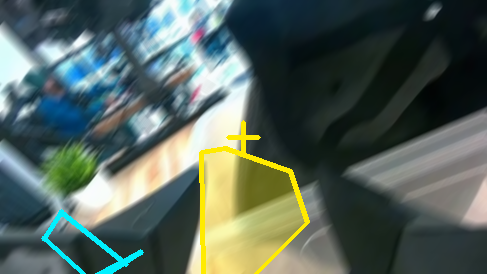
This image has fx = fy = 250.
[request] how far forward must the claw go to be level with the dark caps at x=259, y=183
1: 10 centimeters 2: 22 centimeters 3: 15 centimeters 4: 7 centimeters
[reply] 4
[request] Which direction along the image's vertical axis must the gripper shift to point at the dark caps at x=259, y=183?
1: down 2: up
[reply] 1
